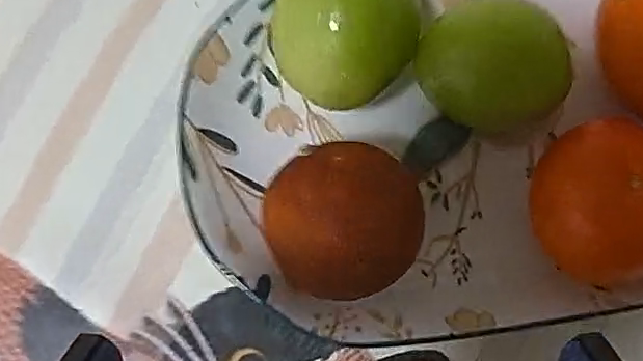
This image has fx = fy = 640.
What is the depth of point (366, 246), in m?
0.204
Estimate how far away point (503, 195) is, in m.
0.264
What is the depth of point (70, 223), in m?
0.253
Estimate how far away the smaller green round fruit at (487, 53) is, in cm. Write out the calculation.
Physical span ≈ 5.1 cm
Endpoints: (462, 2), (523, 123)
Apparent span = √((523 − 462)² + (123 − 2)²) = 136 px
Depth = focal length × physical span ÷ apparent span = 640 × 5.1 ÷ 136 = 24.0 cm
